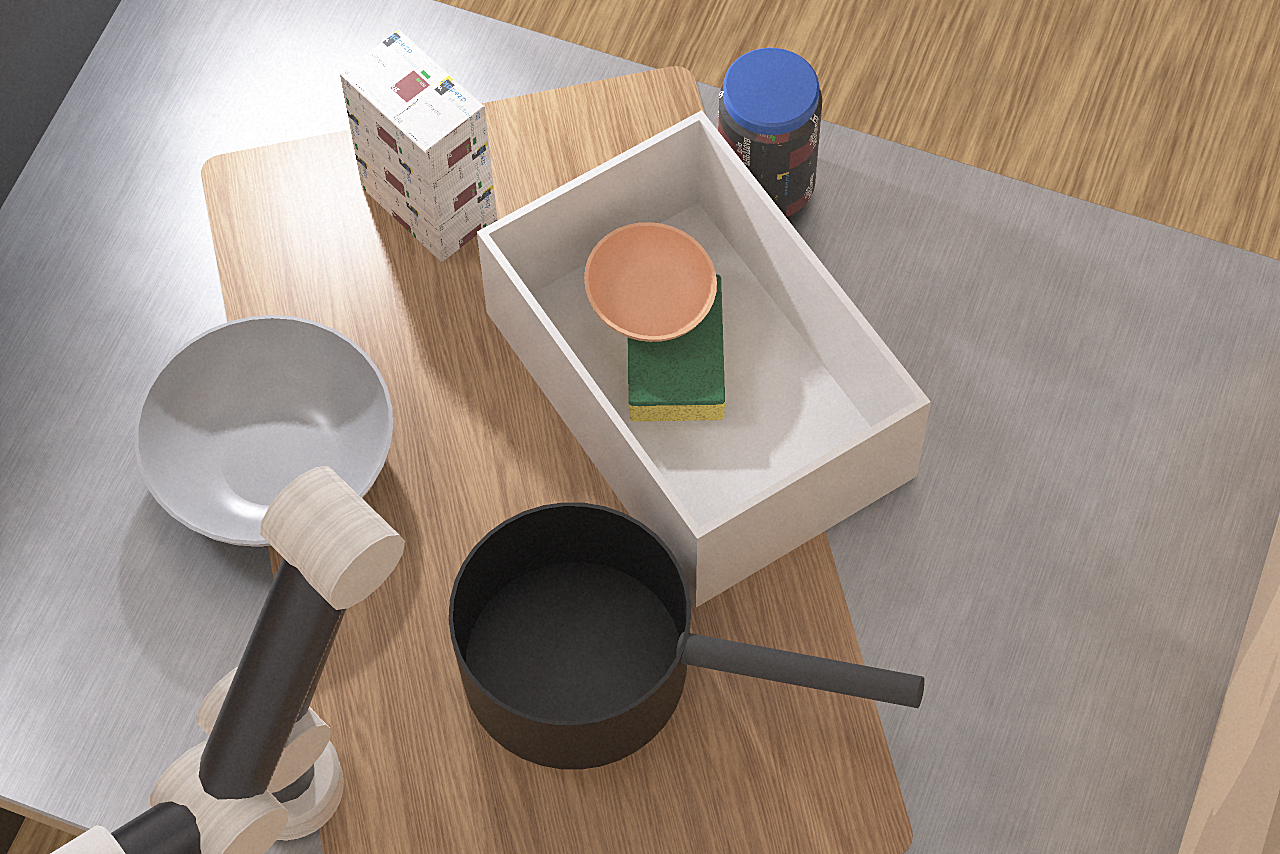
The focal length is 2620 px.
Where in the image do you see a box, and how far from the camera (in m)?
(420, 145), 1.939 m

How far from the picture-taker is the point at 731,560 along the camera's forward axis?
1902 millimetres

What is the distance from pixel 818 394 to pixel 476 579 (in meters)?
0.32

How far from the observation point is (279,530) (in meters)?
1.63

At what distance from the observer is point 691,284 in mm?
2016

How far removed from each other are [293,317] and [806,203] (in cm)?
42.0

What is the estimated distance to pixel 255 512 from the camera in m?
1.97

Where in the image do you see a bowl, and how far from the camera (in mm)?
(258,421), 2008 mm

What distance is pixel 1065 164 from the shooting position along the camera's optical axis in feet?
9.66

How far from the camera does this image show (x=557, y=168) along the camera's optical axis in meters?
2.12

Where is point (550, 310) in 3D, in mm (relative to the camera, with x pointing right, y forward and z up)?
(-70, 2052, 91)

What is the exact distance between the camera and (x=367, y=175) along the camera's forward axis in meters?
2.08

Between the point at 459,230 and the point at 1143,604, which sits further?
the point at 459,230

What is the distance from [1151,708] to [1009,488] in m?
0.20

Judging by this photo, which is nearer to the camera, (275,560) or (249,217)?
(275,560)

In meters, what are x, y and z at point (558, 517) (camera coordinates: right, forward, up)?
(-0.059, 1.885, -0.065)

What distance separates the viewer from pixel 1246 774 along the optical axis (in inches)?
59.71

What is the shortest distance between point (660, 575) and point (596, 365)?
20.8cm

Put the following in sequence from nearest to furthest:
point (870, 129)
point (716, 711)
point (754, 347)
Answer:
point (716, 711), point (754, 347), point (870, 129)
